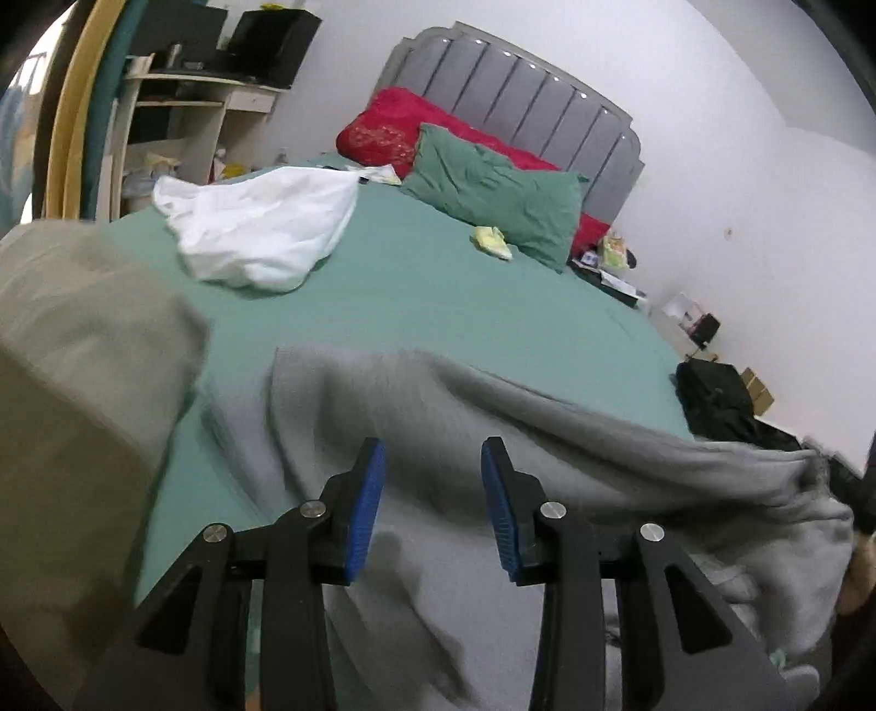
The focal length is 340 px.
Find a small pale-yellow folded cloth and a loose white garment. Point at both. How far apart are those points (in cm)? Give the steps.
Small pale-yellow folded cloth: at (493, 241), depth ≈ 84.5 cm
Loose white garment: at (258, 230), depth ≈ 32.5 cm
Offset in the image plane ≈ 39.4 cm
Depth offset = 84.5 - 32.5 = 52.0 cm
Total distance = sqrt(offset in the image plane^2 + depth offset^2) = sqrt(39.4^2 + 52.0^2) = 65.2 cm
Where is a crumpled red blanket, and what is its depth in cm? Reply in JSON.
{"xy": [384, 132], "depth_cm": 107.0}
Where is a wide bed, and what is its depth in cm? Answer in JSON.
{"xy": [438, 307], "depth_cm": 47.1}
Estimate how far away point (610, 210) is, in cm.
161.5
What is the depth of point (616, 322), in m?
0.886
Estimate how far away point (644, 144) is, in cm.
138.2
